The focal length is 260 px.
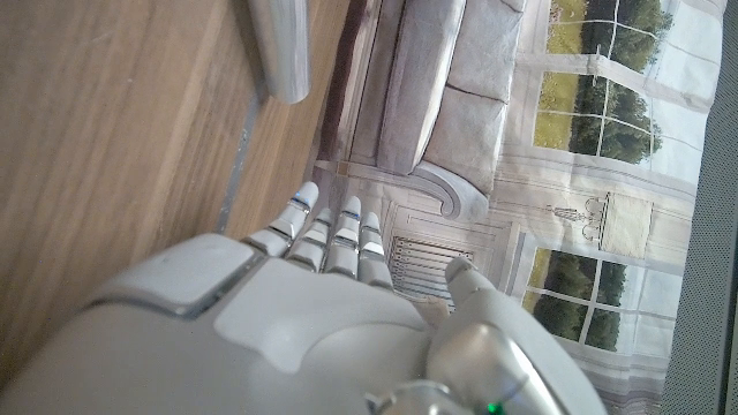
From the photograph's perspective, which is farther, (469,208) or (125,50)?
(469,208)

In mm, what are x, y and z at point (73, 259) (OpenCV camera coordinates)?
(-134, 18, 115)

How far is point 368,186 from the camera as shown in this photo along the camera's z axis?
0.505 meters

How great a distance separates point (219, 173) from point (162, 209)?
6.0 cm

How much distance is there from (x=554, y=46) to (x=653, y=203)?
1.217 ft

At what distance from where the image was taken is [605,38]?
540 mm

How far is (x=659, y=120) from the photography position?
0.555 metres

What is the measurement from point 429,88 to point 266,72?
1.266 feet

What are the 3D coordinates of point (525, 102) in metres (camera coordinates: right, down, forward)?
(0.327, -0.229, 0.554)

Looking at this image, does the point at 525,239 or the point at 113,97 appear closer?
the point at 113,97

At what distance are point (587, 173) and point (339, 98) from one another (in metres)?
0.528

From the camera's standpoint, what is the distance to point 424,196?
0.531m

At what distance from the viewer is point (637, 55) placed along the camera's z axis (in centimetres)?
54.9

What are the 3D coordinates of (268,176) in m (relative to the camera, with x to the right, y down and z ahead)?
(-0.132, -0.046, 0.321)

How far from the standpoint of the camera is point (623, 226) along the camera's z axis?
0.526 meters

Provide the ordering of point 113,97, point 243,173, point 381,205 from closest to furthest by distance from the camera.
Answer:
point 113,97
point 243,173
point 381,205

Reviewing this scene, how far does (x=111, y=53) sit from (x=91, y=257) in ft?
0.284

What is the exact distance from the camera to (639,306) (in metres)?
0.541

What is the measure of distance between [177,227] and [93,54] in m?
0.102

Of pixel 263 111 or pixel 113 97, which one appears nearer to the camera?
pixel 113 97

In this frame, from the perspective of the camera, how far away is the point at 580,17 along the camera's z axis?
556 millimetres

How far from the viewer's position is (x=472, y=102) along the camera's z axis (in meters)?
0.551

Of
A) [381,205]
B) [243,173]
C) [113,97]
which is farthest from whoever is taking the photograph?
[381,205]
